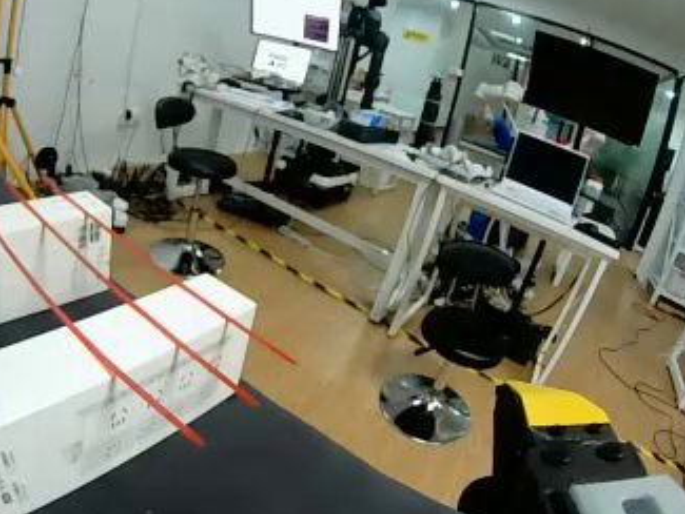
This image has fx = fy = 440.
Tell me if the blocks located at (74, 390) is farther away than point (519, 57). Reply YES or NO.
NO.
